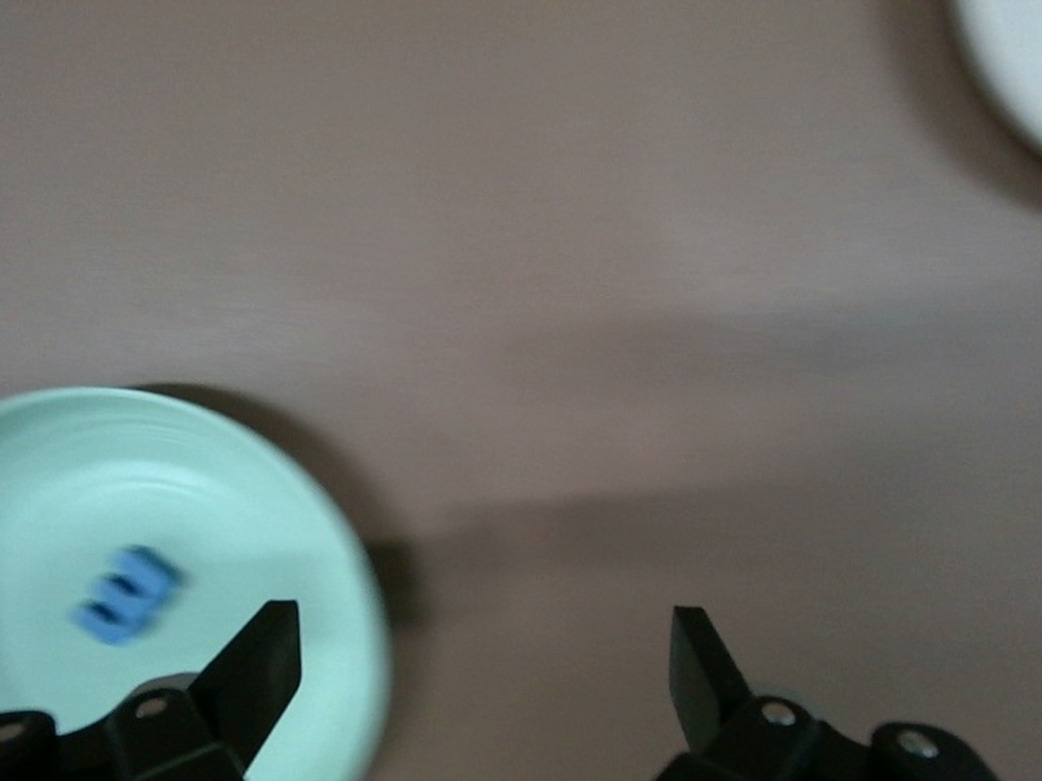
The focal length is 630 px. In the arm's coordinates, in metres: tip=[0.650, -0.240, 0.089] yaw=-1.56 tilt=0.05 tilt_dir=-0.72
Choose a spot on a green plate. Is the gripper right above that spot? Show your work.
Green plate: at (245, 488)
Where the gripper would land: (493, 538)
Error right in the image: about -0.096 m
Error up in the image: about 0.025 m
Image right, in the arm's axes = (cos(yaw), sin(yaw)) = (cos(-1.56), sin(-1.56)) = (0.011, -1.000)
Image up, in the arm's axes = (-sin(yaw), cos(yaw)) = (1.000, 0.011)
Move = error right * image right + error up * image up = -0.096 * (0.011, -1.000) + 0.025 * (1.000, 0.011) = (0.024, 0.096) m
New position = tip + move = (0.650, -0.240) + (0.024, 0.096) = (0.674, -0.144) m
Length of the move = sqrt(0.024^2 + 0.096^2) = 0.099 m
Lined up (within 0.02 m)? 0.099 >= 0.02, so no
